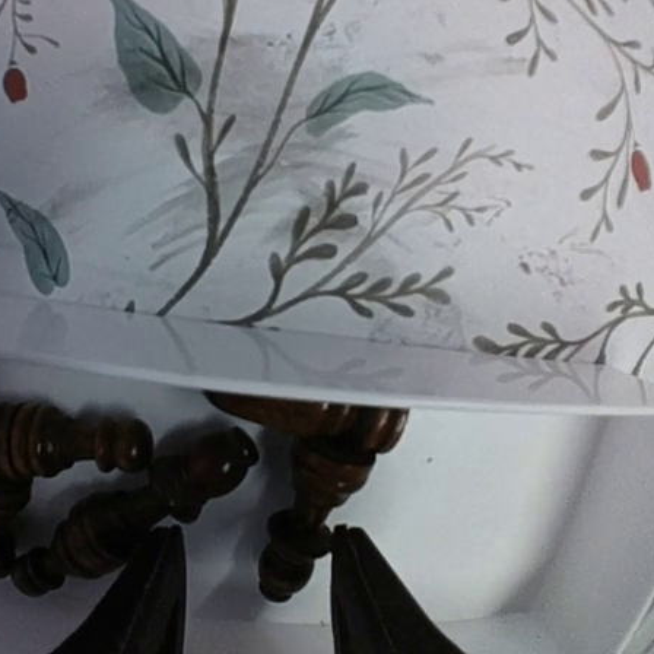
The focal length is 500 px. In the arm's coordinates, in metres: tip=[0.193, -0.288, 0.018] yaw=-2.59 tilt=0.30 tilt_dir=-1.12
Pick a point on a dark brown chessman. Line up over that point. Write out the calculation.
Dark brown chessman: at (104, 529)
Where the gripper would land: (257, 523)
Gap right in the image ~ -0.033 m
Gap up in the image ~ 0.003 m
Image right, in the arm's axes = (cos(yaw), sin(yaw)) = (cos(-2.59), sin(-2.59)) = (-0.852, -0.524)
Image up, in the arm's axes = (-sin(yaw), cos(yaw)) = (0.524, -0.852)
Move = gap right * image right + gap up * image up = -0.033 * (-0.852, -0.524) + 0.003 * (0.524, -0.852) = (0.030, 0.015) m
New position = tip + move = (0.193, -0.288) + (0.030, 0.015) = (0.223, -0.273) m
Length of the move = sqrt(0.030**2 + 0.015**2) = 0.034 m
Lined up already (within 0.02 m)? 0.034 >= 0.02, so no
